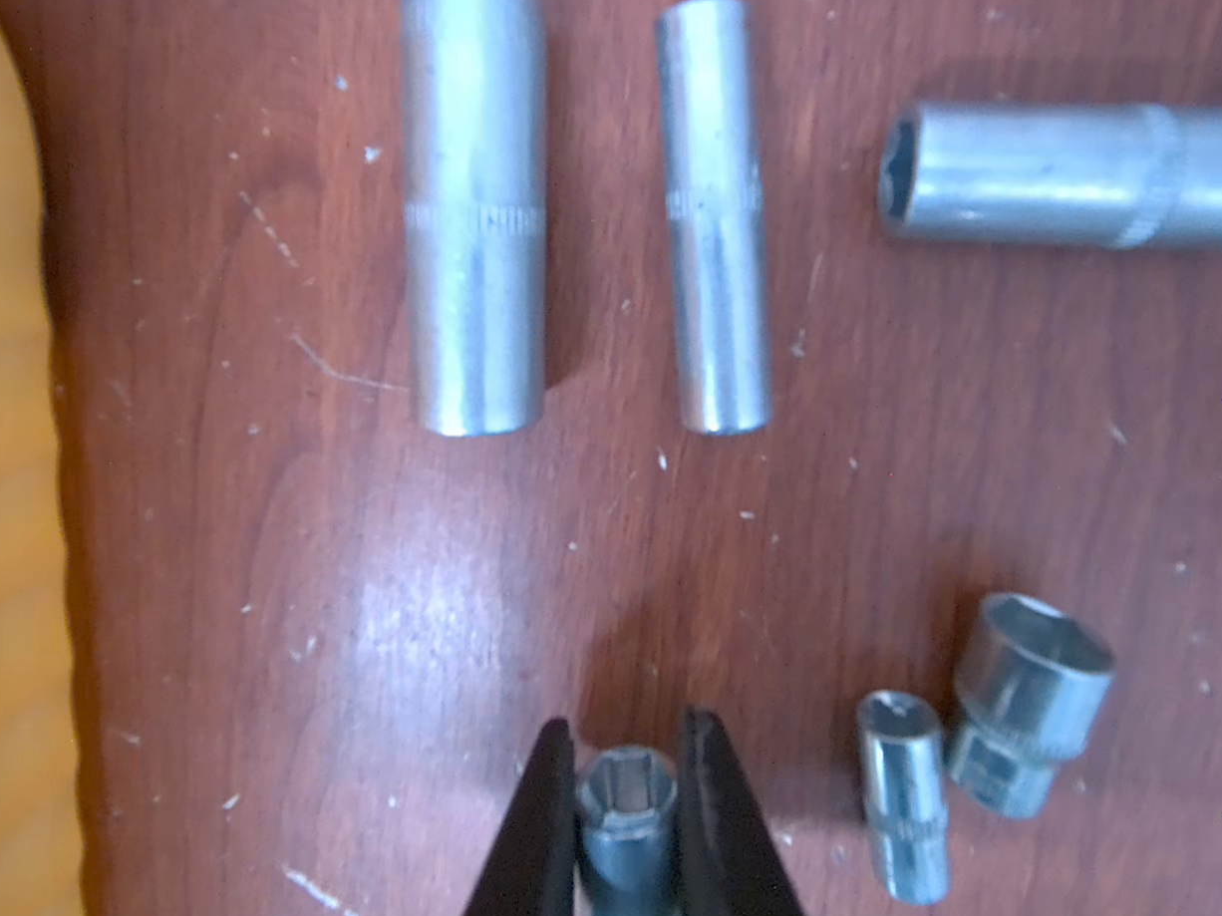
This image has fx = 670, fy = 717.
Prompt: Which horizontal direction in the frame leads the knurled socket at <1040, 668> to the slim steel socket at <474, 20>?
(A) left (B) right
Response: A

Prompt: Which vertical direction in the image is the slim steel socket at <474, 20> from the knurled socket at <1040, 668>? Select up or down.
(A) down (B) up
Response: B

